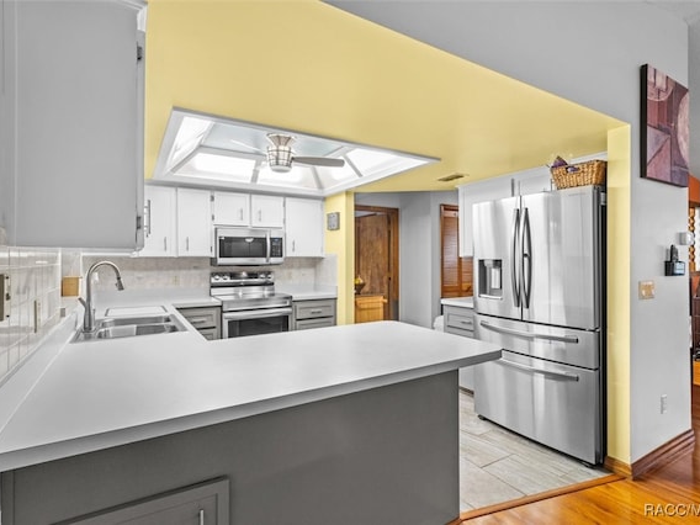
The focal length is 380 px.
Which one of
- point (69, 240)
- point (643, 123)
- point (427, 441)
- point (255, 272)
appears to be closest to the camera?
point (69, 240)

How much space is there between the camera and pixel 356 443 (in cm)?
146

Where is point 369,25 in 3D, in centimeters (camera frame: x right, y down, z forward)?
(7, -83, 135)

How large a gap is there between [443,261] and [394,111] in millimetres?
3834

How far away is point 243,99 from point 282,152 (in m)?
1.10

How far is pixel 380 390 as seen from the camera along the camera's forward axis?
60.1 inches

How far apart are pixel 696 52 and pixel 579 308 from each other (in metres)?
2.19

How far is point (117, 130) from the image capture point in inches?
43.3

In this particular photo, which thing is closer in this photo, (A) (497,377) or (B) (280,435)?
(B) (280,435)

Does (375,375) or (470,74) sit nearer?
(375,375)

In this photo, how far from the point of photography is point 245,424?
3.99 feet

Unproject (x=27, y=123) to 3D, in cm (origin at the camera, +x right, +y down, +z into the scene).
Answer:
(-86, -37, 101)

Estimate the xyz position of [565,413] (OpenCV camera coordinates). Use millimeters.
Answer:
(1399, 984, 2542)

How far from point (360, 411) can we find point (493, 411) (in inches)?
78.2

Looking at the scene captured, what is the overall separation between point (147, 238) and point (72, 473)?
317 cm

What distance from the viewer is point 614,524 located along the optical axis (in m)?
1.92

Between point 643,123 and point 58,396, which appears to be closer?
point 58,396

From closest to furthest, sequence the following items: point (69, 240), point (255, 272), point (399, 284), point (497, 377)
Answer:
point (69, 240) → point (497, 377) → point (255, 272) → point (399, 284)

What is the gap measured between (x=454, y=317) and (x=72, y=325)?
305cm

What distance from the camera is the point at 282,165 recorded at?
3047 mm

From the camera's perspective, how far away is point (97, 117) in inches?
42.4

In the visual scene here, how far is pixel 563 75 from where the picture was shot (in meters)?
1.96

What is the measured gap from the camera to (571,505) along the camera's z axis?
206cm
